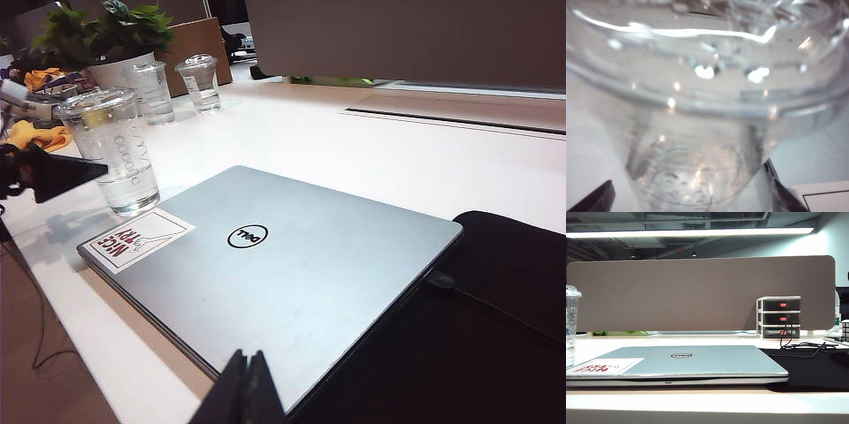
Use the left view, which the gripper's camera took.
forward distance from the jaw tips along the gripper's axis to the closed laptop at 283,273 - 0.193 m
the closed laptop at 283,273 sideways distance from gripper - 0.001 m to the right
